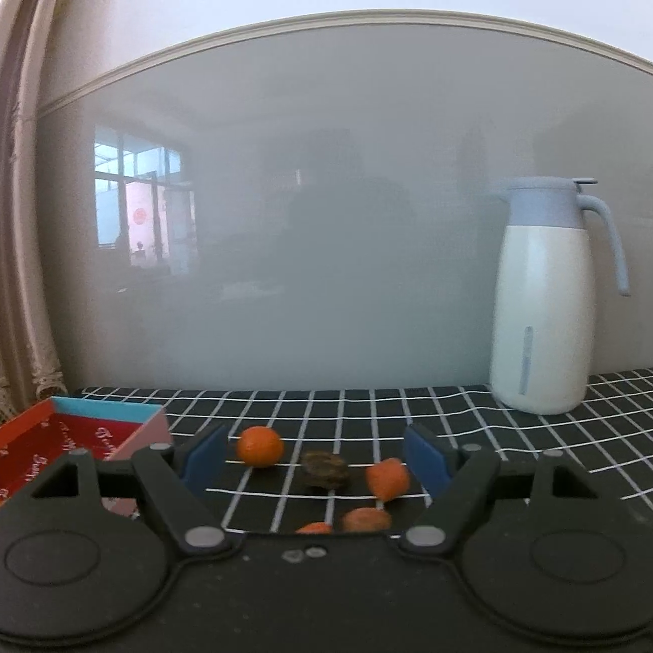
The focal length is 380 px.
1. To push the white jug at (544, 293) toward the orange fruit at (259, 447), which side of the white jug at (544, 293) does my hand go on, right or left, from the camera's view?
Right
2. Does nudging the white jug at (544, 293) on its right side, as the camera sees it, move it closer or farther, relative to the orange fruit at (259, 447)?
Closer
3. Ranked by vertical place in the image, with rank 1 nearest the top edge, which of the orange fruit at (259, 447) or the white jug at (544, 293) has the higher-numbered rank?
The orange fruit
